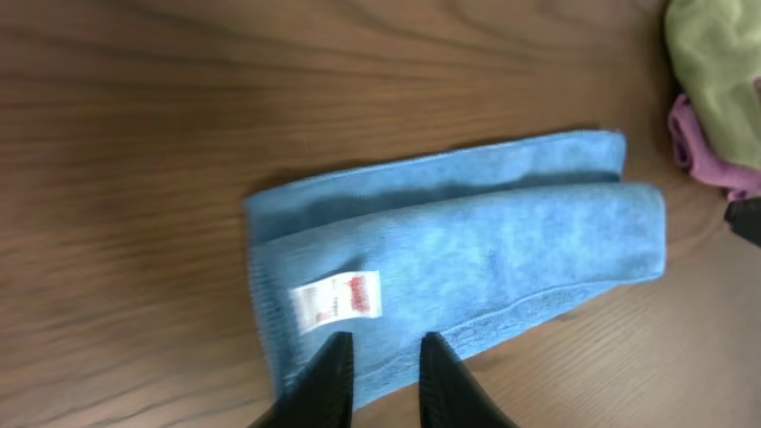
Question: Estimate the small white tag at <341, 297>'s real width, not how big it looks in the image. (in mm) No need to be exact.
Answer: 21 millimeters

Question: Can you tell me which is farther away, the small white tag at <341, 297> or the purple cloth at <730, 176>?
(A) the small white tag
(B) the purple cloth
Answer: B

